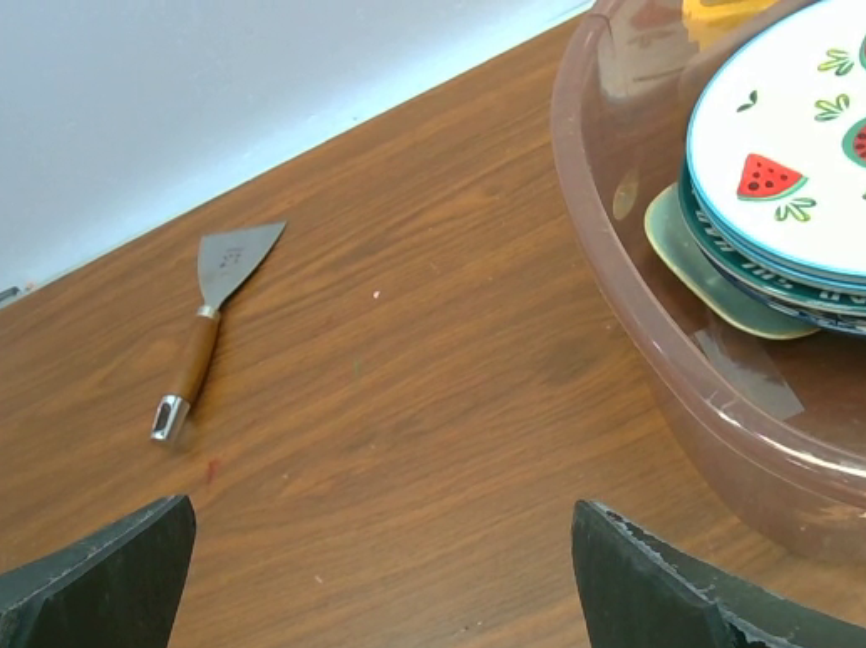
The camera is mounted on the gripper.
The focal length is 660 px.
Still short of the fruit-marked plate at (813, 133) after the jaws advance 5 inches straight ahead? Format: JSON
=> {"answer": true}
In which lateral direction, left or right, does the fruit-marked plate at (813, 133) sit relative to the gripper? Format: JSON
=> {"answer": "right"}
